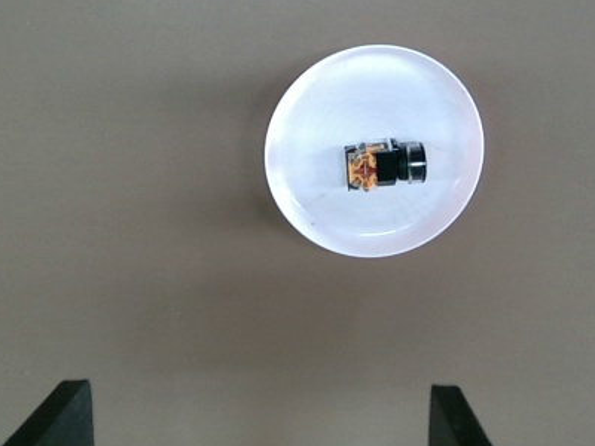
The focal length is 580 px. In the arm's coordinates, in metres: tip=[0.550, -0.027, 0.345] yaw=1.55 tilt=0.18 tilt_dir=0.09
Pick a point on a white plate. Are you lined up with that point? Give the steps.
White plate: pixel (365, 94)
Where the gripper would land: (278, 144)
Offset right in the image ≈ 0.074 m
Offset up in the image ≈ 0.041 m
Image right, in the arm's axes = (cos(yaw), sin(yaw)) = (cos(1.55), sin(1.55)) = (0.021, 1.000)
Image up, in the arm's axes = (-sin(yaw), cos(yaw)) = (-1.000, 0.021)
Move = offset right × image right + offset up × image up = 0.074 × (0.021, 1.000) + 0.041 × (-1.000, 0.021) = (-0.039, 0.075) m
Goal = tip + move = (0.550, -0.027) + (-0.039, 0.075) = (0.511, 0.048) m
Length of the move = √((-0.039)² + 0.075²) = 0.085 m
Lined up (within 0.02 m)? 0.085 ≥ 0.02, so no
